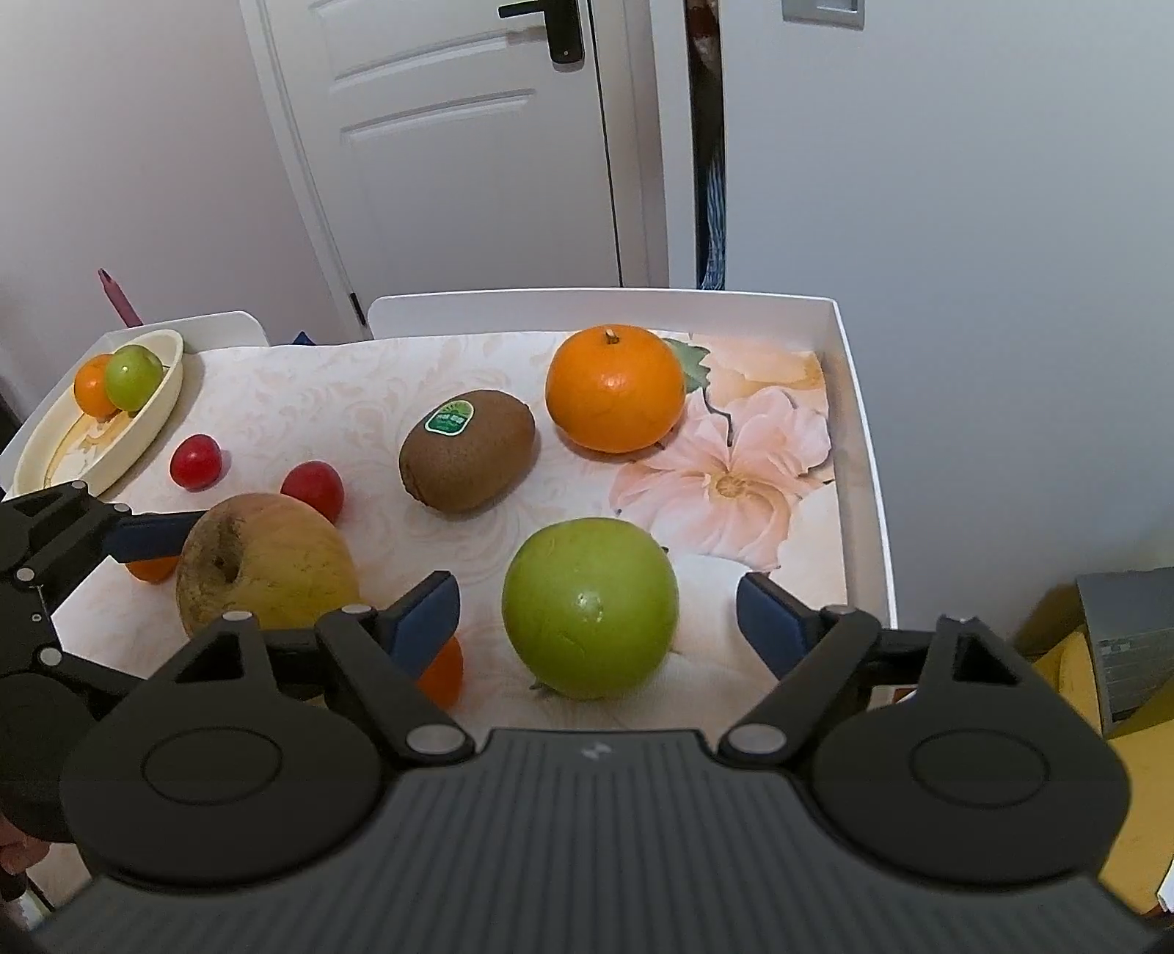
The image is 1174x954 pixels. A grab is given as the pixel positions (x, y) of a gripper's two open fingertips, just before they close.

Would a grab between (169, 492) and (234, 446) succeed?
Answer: Yes

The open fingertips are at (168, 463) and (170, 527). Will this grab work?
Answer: No

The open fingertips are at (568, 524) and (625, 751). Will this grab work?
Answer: Yes

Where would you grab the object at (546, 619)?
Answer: [[480, 652], [710, 595]]

